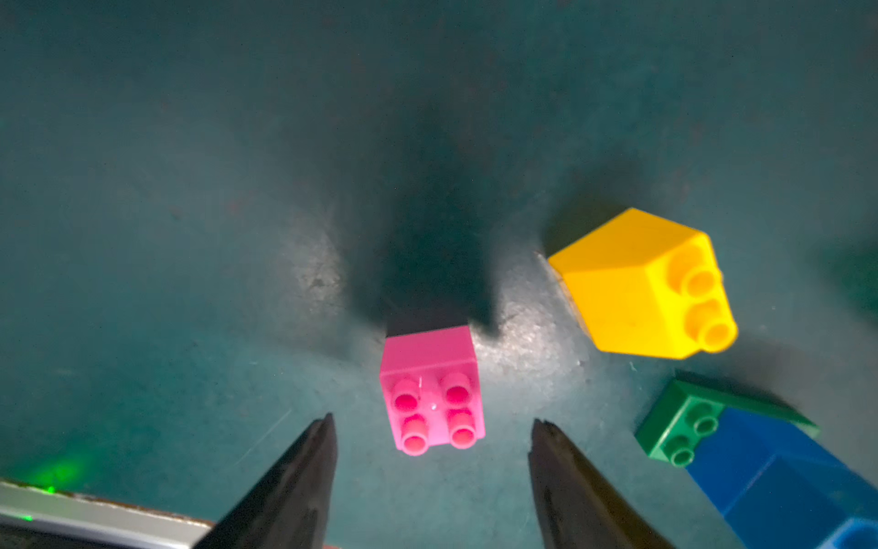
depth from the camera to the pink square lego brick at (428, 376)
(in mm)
It's 97 millimetres away.
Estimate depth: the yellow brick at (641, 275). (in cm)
7.9 centimetres from the camera.
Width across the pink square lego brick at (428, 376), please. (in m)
Close to 0.030 metres.
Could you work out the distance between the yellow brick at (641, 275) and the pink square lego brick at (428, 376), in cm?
Looks like 6.6 centimetres.
